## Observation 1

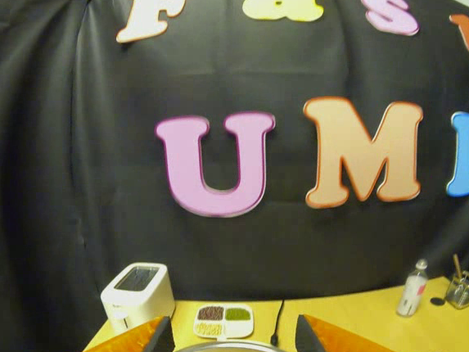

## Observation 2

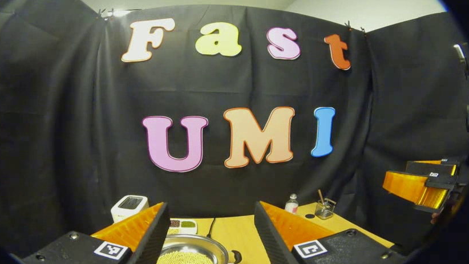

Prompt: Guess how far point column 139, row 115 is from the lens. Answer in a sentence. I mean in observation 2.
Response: Point column 139, row 115 sits 76.4 centimeters from the camera.

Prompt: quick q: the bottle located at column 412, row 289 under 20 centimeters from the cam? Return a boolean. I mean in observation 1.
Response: False

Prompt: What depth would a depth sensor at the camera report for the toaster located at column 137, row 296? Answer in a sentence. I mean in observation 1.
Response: Measured from the camera, the toaster located at column 137, row 296 is 47.7 centimeters away.

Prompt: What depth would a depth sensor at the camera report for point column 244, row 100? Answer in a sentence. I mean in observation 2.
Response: From the look of it, point column 244, row 100 is 78.7 centimeters from the camera.

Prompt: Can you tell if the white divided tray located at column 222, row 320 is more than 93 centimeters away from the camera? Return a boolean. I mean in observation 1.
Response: False

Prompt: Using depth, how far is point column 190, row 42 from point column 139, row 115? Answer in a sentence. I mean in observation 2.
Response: Point column 139, row 115 lies at a distance from point column 190, row 42 of about 47.2 centimeters.

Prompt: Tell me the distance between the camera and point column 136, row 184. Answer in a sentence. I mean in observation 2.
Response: In camera coordinates, point column 136, row 184 has a depth of 78.3 centimeters.

